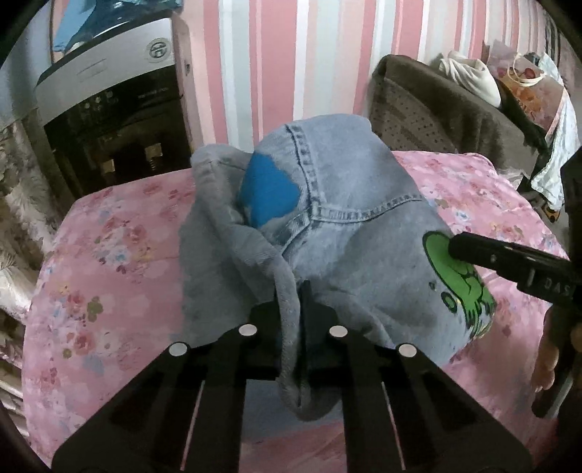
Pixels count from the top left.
In this image, which is closer: the spot at (119, 142) or the spot at (482, 257)?
spot at (482, 257)
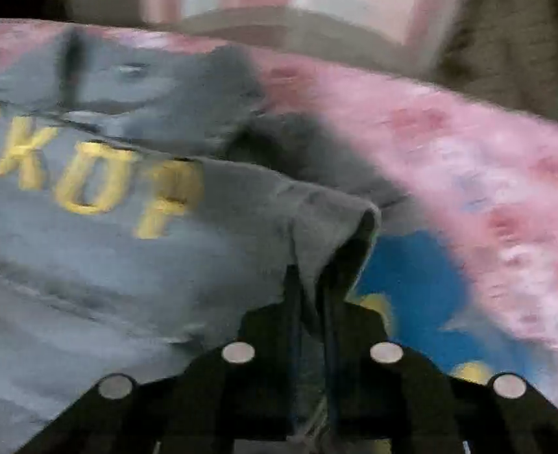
In this image, which is closer: the spot at (222, 260) or the spot at (343, 134)?
spot at (222, 260)
